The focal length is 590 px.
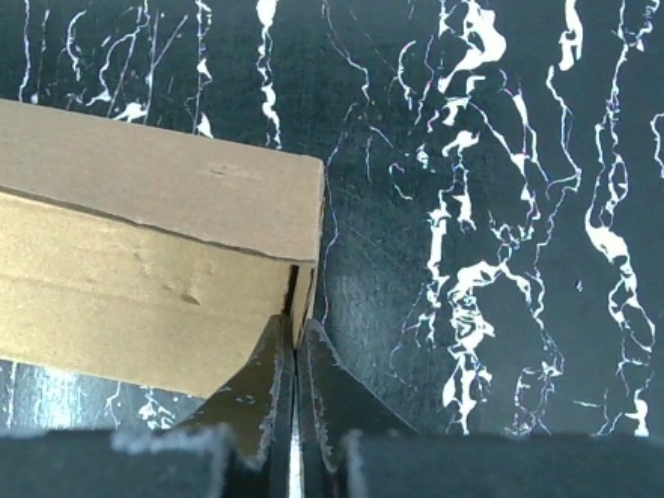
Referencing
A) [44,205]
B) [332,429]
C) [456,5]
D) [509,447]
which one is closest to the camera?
[509,447]

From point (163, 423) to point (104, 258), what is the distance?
0.210 meters

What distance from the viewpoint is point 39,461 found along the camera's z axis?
1.27 inches

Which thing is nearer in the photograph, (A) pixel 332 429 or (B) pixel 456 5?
(A) pixel 332 429

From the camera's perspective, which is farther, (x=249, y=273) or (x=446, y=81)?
(x=446, y=81)

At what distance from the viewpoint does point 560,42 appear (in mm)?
353

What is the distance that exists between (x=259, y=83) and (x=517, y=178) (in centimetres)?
15.8

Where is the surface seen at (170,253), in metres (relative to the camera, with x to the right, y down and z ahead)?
(-0.039, 0.001, 0.139)

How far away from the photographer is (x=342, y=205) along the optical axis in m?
0.337

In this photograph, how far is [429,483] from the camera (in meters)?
0.033

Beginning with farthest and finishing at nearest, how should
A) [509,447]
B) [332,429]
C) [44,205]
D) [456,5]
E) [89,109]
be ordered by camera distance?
1. [456,5]
2. [89,109]
3. [44,205]
4. [332,429]
5. [509,447]

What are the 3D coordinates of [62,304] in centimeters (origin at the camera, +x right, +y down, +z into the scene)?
(-6.8, 1.4, 14.5)

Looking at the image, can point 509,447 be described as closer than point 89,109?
Yes

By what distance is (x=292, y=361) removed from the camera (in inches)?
4.76

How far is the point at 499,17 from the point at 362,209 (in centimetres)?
14.0

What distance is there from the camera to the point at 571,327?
1.136 ft

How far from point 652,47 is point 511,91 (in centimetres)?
9.0

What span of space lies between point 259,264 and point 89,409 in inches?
9.22

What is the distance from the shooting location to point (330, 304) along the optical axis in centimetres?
33.5

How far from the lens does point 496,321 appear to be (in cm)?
34.3

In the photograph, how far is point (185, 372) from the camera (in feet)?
0.496

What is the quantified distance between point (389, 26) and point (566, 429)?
10.01 inches

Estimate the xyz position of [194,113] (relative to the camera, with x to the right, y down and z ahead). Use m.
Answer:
(-0.078, -0.077, 0.332)
